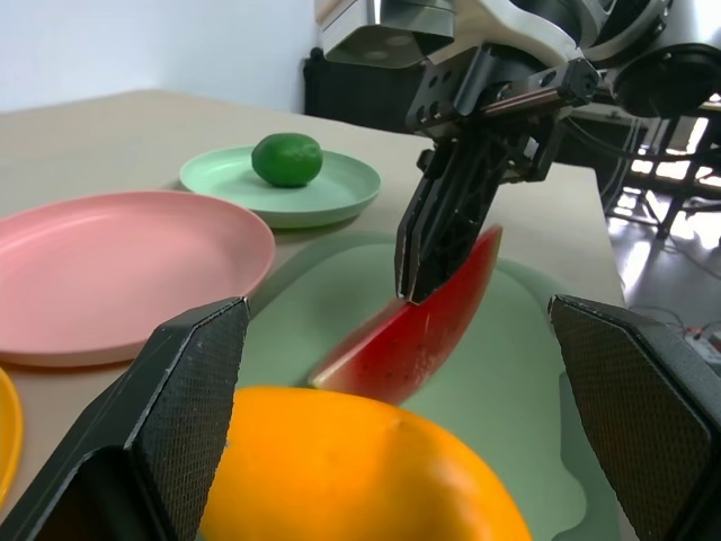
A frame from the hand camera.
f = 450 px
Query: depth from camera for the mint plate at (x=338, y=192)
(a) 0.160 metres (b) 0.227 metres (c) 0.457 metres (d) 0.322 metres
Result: (c)
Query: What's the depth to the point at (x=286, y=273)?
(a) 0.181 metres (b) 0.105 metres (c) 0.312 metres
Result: (c)
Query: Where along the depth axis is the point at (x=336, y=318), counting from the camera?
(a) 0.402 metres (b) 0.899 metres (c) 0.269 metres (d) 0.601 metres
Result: (c)
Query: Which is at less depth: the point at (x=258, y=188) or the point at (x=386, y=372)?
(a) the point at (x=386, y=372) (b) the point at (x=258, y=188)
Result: (a)
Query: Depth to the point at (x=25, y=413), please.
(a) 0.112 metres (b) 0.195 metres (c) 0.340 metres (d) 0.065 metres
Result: (b)
